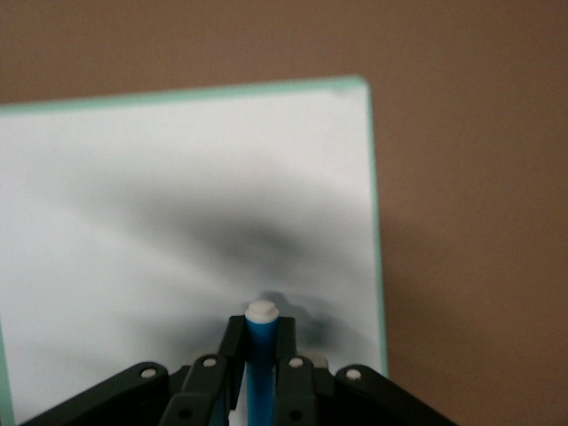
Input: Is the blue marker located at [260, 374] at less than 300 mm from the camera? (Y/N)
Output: Y
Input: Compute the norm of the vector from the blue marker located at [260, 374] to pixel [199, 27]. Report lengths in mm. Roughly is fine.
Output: ~176 mm
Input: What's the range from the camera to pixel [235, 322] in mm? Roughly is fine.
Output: ~150 mm
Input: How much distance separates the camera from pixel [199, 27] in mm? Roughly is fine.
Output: ~178 mm
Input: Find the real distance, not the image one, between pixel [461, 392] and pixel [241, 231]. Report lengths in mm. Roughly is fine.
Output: ~159 mm
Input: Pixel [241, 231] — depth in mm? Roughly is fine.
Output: ~186 mm
